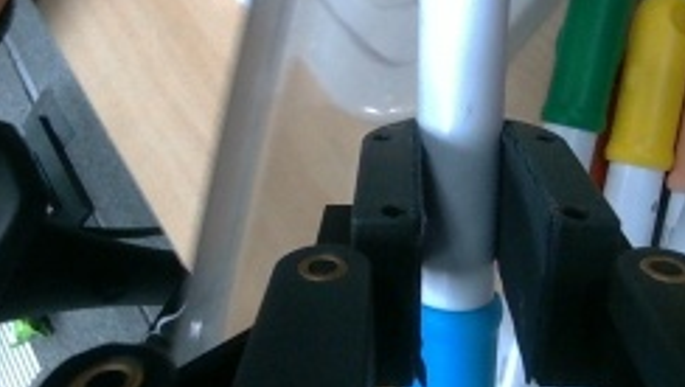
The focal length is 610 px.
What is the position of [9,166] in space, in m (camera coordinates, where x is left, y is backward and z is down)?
(0.190, -0.367, -0.016)

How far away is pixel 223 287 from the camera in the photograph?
0.891 feet

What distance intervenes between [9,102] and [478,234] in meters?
1.738

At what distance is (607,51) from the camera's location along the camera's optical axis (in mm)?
152

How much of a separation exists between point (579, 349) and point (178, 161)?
0.240 m

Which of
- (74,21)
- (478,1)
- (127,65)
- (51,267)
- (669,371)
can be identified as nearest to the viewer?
(669,371)

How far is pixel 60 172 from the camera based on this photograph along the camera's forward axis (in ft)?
4.784

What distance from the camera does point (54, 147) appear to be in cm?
147.7

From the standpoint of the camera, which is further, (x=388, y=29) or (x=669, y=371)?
(x=388, y=29)

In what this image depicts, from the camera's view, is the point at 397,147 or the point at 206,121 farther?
the point at 206,121

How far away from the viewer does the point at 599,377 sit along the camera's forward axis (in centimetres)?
7.8

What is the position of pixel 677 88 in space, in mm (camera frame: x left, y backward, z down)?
(-87, -150, -27)

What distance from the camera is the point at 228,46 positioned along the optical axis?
0.275m

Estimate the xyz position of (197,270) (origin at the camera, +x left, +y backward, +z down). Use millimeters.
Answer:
(63, -281, 34)

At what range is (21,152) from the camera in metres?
0.375

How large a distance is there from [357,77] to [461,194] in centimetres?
13.1

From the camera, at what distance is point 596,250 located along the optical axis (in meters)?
0.075

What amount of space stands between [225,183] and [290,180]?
0.037 metres

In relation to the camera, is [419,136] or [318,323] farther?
[419,136]

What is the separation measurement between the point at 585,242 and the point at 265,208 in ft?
0.641

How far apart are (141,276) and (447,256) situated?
46.2 cm

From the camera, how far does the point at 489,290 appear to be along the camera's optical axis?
0.113m

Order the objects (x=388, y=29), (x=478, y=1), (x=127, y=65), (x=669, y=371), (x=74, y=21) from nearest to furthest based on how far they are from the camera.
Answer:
(x=669, y=371)
(x=478, y=1)
(x=388, y=29)
(x=127, y=65)
(x=74, y=21)
